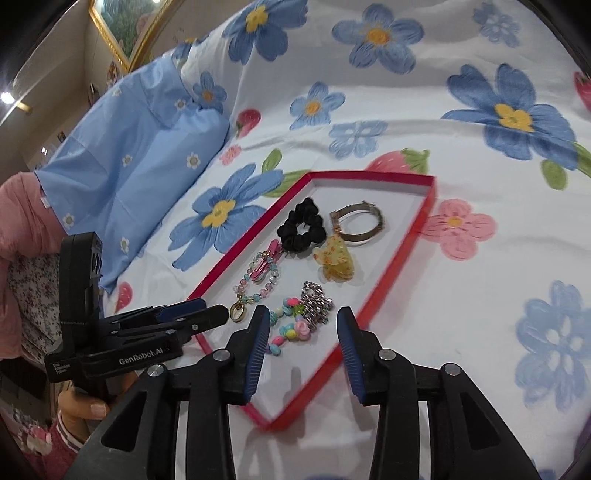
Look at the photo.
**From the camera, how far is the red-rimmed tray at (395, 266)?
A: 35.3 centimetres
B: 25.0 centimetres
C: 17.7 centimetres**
C: 17.7 centimetres

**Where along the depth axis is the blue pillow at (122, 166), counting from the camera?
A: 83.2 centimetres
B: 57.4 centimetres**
B: 57.4 centimetres

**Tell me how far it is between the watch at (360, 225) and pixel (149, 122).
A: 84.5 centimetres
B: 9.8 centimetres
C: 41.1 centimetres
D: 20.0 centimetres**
A: 84.5 centimetres

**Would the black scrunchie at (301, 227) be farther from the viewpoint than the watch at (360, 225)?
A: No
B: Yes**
B: Yes

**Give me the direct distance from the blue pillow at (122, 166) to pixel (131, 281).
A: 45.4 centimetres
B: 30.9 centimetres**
A: 45.4 centimetres

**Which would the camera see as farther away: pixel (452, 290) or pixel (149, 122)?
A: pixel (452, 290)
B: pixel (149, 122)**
B: pixel (149, 122)

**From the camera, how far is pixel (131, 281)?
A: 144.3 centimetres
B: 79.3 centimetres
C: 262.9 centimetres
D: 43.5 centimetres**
D: 43.5 centimetres

